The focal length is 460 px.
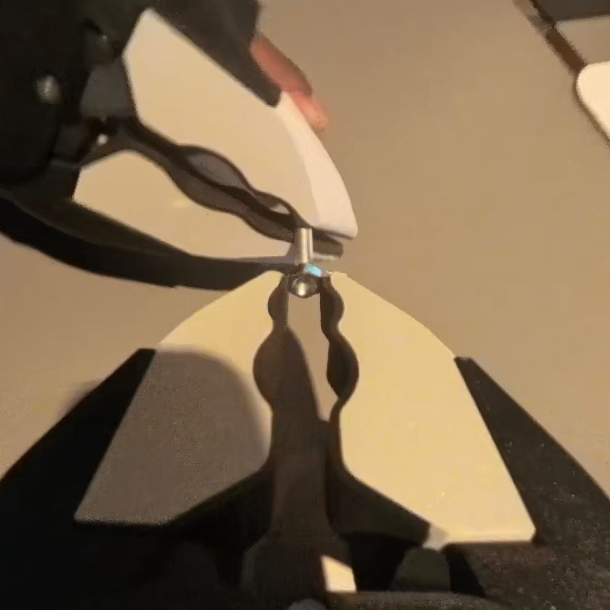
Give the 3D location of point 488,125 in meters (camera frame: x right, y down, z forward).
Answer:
(0.114, -0.110, 0.284)

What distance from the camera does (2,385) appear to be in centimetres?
17.7

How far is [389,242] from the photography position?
0.23m

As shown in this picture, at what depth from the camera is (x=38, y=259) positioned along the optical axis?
0.656 ft

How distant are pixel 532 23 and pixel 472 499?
0.40 metres

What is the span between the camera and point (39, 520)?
62 mm

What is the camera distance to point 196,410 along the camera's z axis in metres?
0.08

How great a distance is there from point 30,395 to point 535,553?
17.9 centimetres

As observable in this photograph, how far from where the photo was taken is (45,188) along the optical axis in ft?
0.49

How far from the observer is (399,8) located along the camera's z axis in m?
0.32

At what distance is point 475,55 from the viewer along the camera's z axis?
311 mm

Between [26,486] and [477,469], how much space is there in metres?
0.07

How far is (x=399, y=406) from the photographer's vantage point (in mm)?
81

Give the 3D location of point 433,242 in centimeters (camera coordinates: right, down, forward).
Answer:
(6.7, -3.2, 23.9)

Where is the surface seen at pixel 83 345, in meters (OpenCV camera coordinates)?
(-0.090, 0.017, 0.188)

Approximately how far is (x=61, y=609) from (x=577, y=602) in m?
0.06
